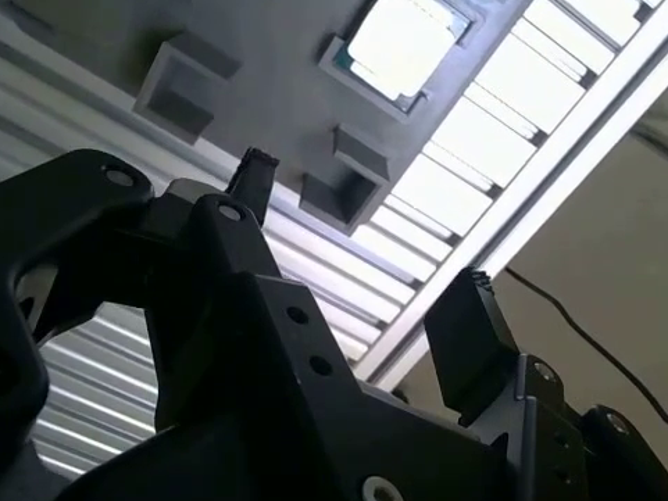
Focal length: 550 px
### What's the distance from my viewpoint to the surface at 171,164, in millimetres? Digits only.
324

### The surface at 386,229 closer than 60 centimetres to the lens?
Yes

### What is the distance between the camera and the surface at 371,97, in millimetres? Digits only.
285

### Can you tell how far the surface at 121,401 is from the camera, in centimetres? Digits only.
41.9

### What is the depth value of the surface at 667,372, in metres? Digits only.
1.279

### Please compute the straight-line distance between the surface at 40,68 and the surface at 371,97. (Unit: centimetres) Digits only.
17.9

